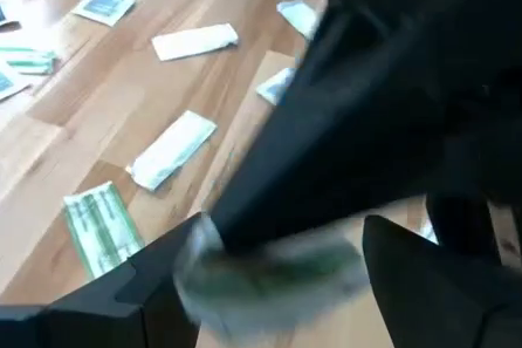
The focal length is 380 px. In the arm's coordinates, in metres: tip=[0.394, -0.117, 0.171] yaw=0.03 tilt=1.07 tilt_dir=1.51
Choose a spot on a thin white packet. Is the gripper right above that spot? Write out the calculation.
Thin white packet: pixel (167, 154)
Spot straight below the gripper: (295, 235)
Error right in the picture ~ -0.064 m
Error up in the picture ~ 0.162 m
Picture right, in the arm's axes = (cos(yaw), sin(yaw)) = (cos(0.03), sin(0.03)) = (1.000, 0.030)
Picture up, in the arm's axes = (-sin(yaw), cos(yaw)) = (-0.030, 1.000)
Move = error right * picture right + error up * picture up = -0.064 * (1.000, 0.030) + 0.162 * (-0.030, 1.000) = (-0.069, 0.160) m
Target = tip + move = (0.394, -0.117) + (-0.069, 0.160) = (0.325, 0.043) m
Distance to move = sqrt((-0.069)**2 + 0.160**2) = 0.174 m
Lined up (within 0.02 m)? 0.174 >= 0.02, so no
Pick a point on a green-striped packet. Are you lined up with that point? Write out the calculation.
Green-striped packet: pixel (108, 240)
Spot straight below the gripper: (295, 235)
Error right in the picture ~ -0.094 m
Error up in the picture ~ 0.081 m
Picture right, in the arm's axes = (cos(yaw), sin(yaw)) = (cos(0.03), sin(0.03)) = (1.000, 0.030)
Picture up, in the arm's axes = (-sin(yaw), cos(yaw)) = (-0.030, 1.000)
Move = error right * picture right + error up * picture up = -0.094 * (1.000, 0.030) + 0.081 * (-0.030, 1.000) = (-0.096, 0.078) m
Target = tip + move = (0.394, -0.117) + (-0.096, 0.078) = (0.298, -0.039) m
Distance to move = sqrt((-0.096)**2 + 0.078**2) = 0.124 m
Lined up (within 0.02 m)? 0.124 >= 0.02, so no
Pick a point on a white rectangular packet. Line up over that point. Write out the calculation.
White rectangular packet: pixel (105, 4)
Spot straight below the gripper: (295, 235)
Error right in the picture ~ -0.167 m
Error up in the picture ~ 0.371 m
Picture right, in the arm's axes = (cos(yaw), sin(yaw)) = (cos(0.03), sin(0.03)) = (1.000, 0.030)
Picture up, in the arm's axes = (-sin(yaw), cos(yaw)) = (-0.030, 1.000)
Move = error right * picture right + error up * picture up = -0.167 * (1.000, 0.030) + 0.371 * (-0.030, 1.000) = (-0.178, 0.366) m
Target = tip + move = (0.394, -0.117) + (-0.178, 0.366) = (0.216, 0.249) m
Distance to move = sqrt((-0.178)**2 + 0.366**2) = 0.407 m
Lined up to begin with (within 0.02 m)? 0.407 >= 0.02, so no
